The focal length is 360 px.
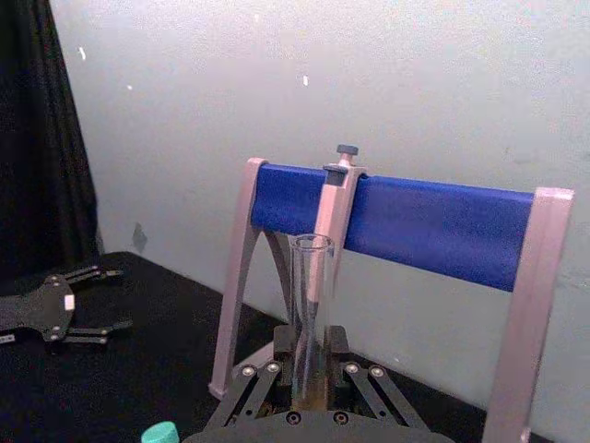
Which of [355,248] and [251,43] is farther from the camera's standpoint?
[251,43]

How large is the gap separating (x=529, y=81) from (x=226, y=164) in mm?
422

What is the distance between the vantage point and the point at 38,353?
1.626 feet

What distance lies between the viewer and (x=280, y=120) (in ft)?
1.640

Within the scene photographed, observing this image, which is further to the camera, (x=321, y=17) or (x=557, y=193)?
(x=321, y=17)

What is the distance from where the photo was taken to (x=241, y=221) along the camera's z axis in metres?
0.399

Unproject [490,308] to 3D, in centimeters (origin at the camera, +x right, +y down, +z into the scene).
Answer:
(20.9, 9.1, 38.0)

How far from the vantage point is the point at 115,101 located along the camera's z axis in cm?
76.2

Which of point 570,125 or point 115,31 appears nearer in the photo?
point 570,125

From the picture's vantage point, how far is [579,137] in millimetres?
301

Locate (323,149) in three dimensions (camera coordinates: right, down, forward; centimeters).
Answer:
(3.9, -9.3, 46.6)

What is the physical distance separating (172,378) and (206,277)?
10.47 inches

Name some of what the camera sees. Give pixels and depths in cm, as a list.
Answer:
- tube (311,294): 13.2 cm

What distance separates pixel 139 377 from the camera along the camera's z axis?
453mm

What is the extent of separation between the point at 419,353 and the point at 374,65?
344mm

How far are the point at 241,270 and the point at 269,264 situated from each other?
0.183 meters

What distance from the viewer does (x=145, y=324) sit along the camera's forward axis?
1.867 feet

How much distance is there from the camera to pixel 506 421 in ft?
0.796
